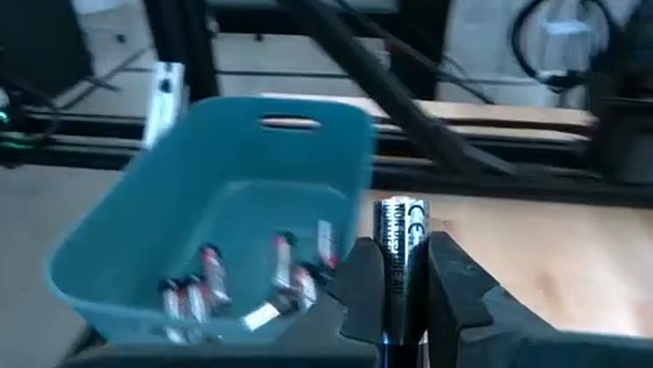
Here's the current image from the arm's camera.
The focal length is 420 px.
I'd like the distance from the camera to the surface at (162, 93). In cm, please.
32.6
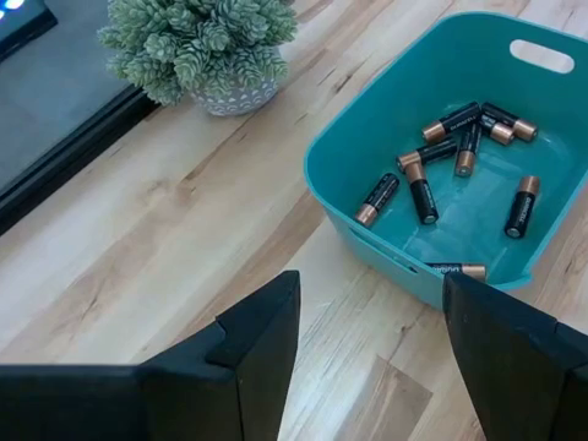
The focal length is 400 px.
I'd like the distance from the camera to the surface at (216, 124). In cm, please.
39.4
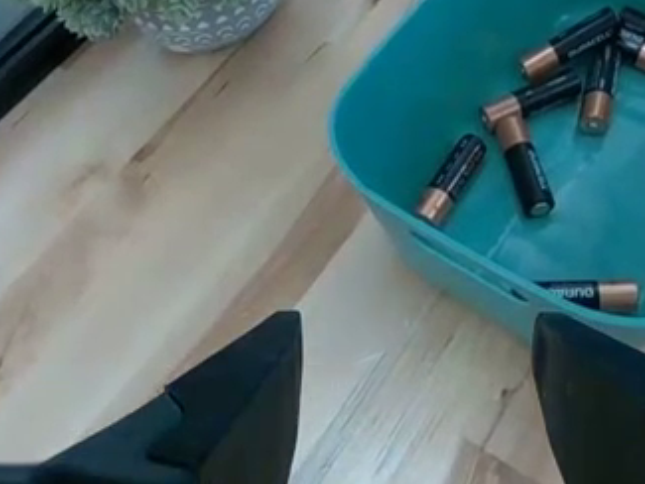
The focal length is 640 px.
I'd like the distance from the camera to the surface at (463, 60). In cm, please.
29.0
